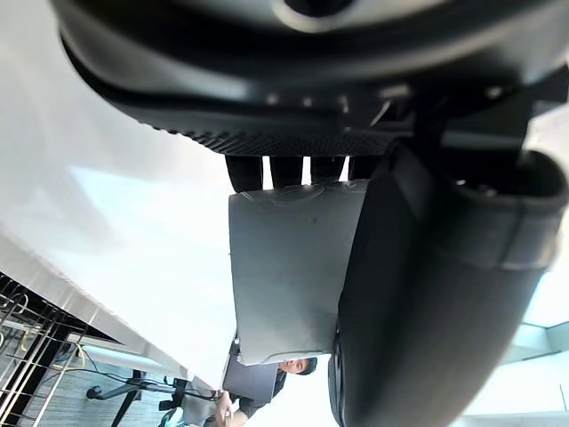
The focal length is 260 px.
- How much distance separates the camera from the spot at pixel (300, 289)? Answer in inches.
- approximately 3.3 in
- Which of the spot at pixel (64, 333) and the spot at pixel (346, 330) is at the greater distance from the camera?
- the spot at pixel (64, 333)
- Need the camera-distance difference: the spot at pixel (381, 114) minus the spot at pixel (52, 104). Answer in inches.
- approximately -2.0 in
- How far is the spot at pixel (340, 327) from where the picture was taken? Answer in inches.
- approximately 3.0 in
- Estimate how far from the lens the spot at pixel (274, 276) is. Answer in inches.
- approximately 3.3 in
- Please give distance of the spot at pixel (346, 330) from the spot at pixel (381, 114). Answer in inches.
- approximately 2.0 in
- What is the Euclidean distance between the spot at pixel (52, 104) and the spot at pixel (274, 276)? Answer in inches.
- approximately 4.3 in
